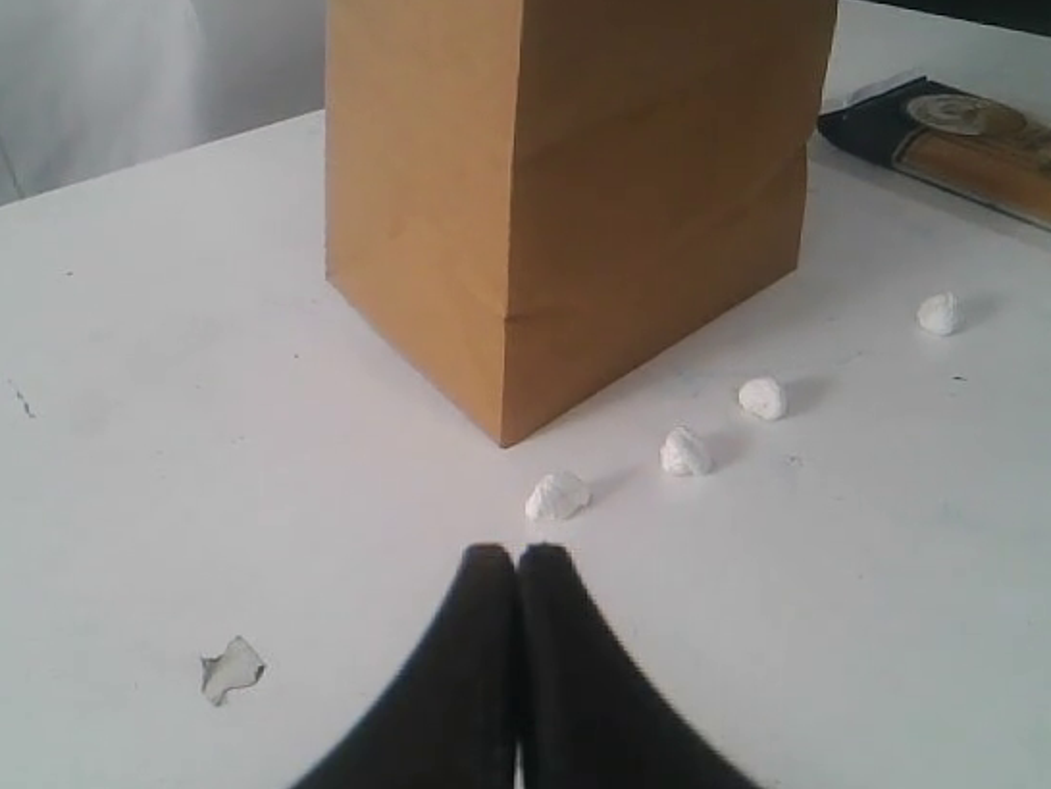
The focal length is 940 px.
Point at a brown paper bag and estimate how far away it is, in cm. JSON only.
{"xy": [570, 124], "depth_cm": 31.9}
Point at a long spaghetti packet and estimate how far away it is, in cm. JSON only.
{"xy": [1050, 174], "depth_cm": 51.4}
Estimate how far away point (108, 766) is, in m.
0.291
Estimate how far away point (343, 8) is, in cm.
38.3
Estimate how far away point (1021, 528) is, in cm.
34.1
